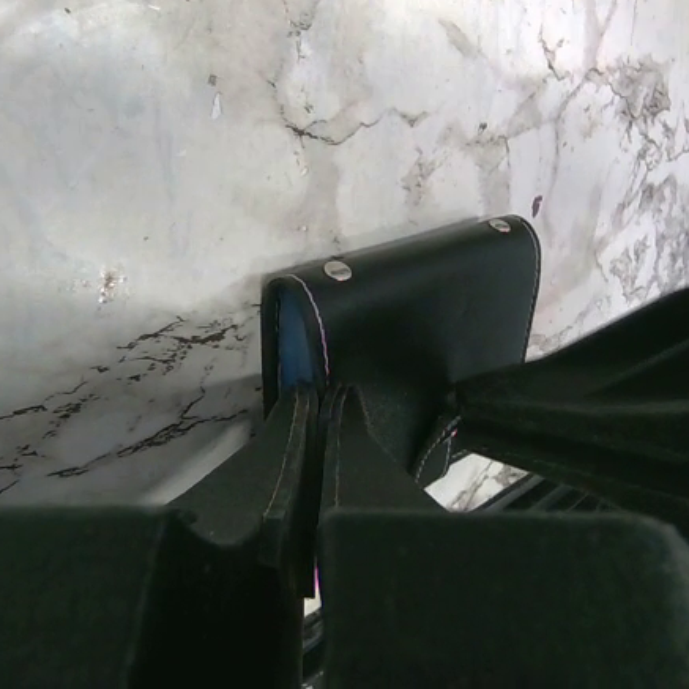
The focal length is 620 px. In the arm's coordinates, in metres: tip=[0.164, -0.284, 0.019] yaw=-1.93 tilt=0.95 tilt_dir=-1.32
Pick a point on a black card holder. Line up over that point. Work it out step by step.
Black card holder: pixel (401, 319)
Spot straight below the gripper: (279, 377)
Error right in the picture ≈ 0.025 m
Error up in the picture ≈ 0.014 m
Picture right, in the arm's axes = (cos(yaw), sin(yaw)) = (cos(-1.93), sin(-1.93)) = (-0.352, -0.936)
Picture up, in the arm's axes = (-sin(yaw), cos(yaw)) = (0.936, -0.352)
Move = error right × picture right + error up × picture up = 0.025 × (-0.352, -0.936) + 0.014 × (0.936, -0.352) = (0.004, -0.028) m
Target = tip + move = (0.164, -0.284) + (0.004, -0.028) = (0.168, -0.312) m
Distance to move = √(0.004² + (-0.028)²) = 0.028 m
Lined up to begin with (within 0.02 m)? 0.028 ≥ 0.02, so no
